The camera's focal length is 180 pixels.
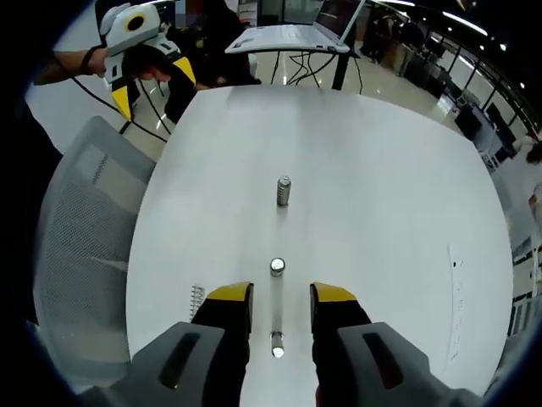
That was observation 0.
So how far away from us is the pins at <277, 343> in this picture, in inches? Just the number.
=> 6
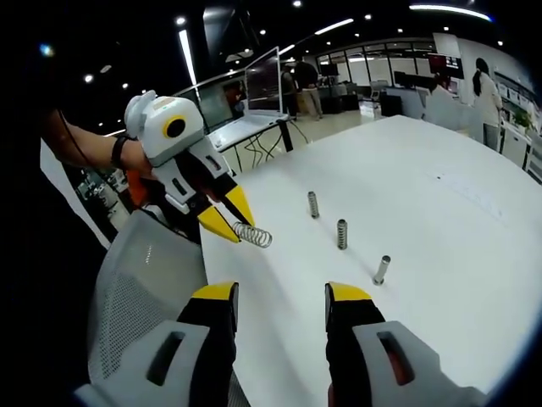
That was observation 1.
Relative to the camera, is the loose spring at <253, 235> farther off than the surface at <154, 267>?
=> No
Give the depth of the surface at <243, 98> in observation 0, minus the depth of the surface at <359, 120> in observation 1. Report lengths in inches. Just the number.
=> -118
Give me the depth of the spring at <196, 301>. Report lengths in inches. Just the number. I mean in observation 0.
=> 7
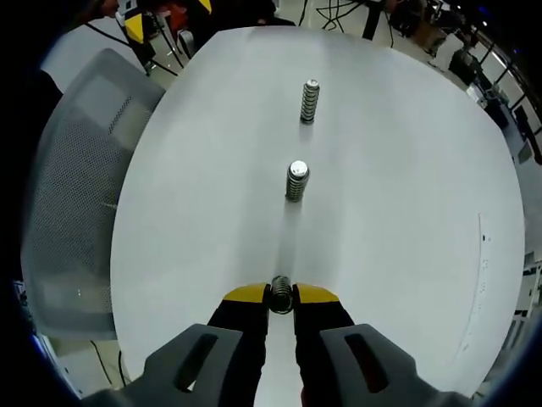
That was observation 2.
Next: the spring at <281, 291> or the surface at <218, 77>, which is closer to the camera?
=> spring at <281, 291>
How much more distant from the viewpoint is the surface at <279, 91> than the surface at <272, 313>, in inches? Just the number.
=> 2
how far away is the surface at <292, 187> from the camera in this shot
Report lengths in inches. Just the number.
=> 5
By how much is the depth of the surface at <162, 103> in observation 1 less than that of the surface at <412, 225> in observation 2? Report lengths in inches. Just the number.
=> 1
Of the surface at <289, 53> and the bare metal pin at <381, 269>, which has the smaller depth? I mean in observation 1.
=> bare metal pin at <381, 269>
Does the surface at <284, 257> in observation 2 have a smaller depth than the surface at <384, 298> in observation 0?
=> Yes
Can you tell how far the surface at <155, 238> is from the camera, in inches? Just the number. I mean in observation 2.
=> 6
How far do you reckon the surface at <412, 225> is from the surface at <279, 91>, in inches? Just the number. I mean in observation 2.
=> 9
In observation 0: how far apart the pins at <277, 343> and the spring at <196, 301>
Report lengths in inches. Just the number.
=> 4
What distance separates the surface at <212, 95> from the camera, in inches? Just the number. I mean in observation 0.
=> 15
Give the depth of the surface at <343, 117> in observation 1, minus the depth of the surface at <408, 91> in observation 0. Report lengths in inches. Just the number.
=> 65
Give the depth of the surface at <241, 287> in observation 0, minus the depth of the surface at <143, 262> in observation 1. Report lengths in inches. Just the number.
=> -5
